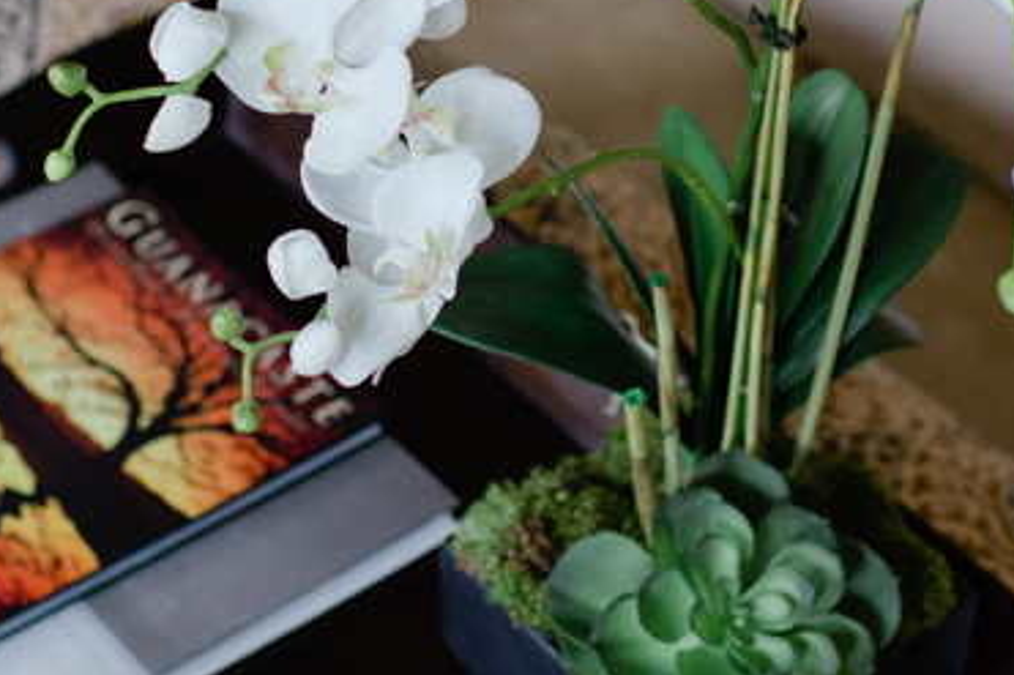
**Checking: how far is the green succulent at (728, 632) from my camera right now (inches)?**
35.4 in.

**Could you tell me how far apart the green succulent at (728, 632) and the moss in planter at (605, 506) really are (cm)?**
11.4 cm.

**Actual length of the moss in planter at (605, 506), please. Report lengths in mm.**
173 mm.

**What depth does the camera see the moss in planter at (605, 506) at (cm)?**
100.3 cm.

